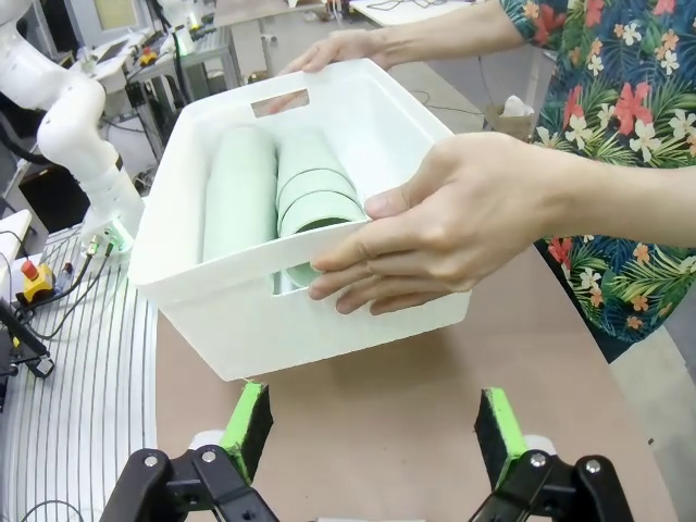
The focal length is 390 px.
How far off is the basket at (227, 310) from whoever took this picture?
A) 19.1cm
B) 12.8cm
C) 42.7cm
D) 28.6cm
D) 28.6cm
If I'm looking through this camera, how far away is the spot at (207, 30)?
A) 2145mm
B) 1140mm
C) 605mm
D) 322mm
A) 2145mm
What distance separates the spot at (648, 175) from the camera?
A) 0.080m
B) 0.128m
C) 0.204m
C) 0.204m
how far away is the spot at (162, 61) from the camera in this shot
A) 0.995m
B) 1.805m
B) 1.805m
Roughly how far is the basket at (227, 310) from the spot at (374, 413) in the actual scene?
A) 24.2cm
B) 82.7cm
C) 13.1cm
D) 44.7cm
A) 24.2cm
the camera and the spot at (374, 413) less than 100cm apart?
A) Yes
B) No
A) Yes
